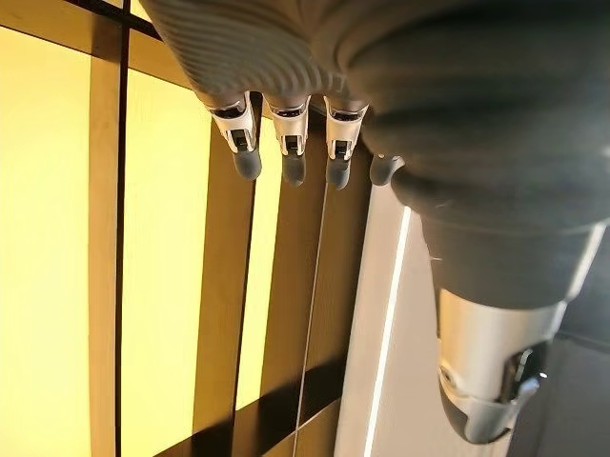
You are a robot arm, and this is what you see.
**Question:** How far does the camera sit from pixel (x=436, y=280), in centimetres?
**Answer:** It's about 7.7 cm away.

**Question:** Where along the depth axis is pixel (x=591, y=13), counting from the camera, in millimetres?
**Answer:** Close to 42 mm.

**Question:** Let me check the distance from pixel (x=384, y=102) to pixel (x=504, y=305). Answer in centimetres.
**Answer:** About 5.1 cm apart.

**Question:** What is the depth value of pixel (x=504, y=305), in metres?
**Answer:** Around 0.067 m.

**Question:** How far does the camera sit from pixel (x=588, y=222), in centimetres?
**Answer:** 5.6 cm from the camera.

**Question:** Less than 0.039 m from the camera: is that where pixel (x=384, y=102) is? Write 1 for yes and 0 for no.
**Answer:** 0

